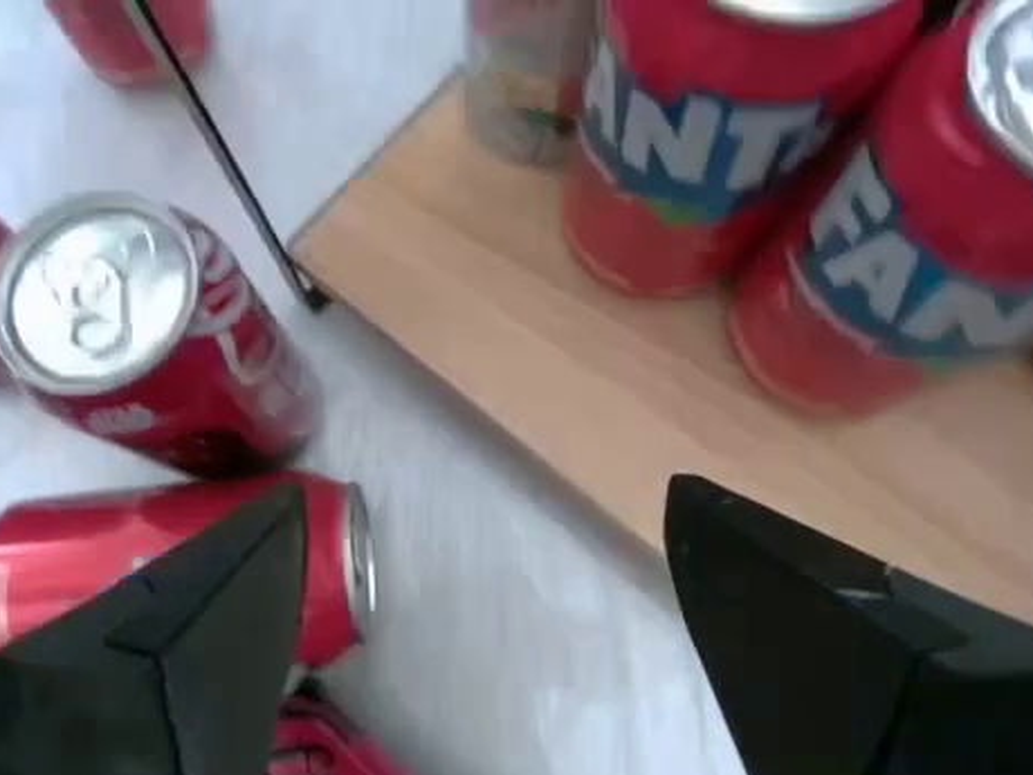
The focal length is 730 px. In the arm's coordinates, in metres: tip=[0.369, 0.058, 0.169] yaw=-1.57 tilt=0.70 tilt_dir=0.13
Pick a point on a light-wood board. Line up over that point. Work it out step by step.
Light-wood board: pixel (602, 385)
Where the gripper would land: (494, 604)
Gap right in the picture: about 0.038 m
Gap up in the picture: about 0.069 m
Picture right, in the arm's axes = (cos(yaw), sin(yaw)) = (cos(-1.57), sin(-1.57)) = (0.001, -1.000)
Picture up, in the arm's axes = (-sin(yaw), cos(yaw)) = (1.000, 0.001)
Move = gap right * picture right + gap up * picture up = 0.038 * (0.001, -1.000) + 0.069 * (1.000, 0.001) = (0.069, -0.038) m
Target = tip + move = (0.369, 0.058) + (0.069, -0.038) = (0.438, 0.020) m
Distance to move = sqrt(0.069^2 + (-0.038)^2) = 0.079 m
Lined up before the move (within 0.02 m)? 0.079 >= 0.02, so no
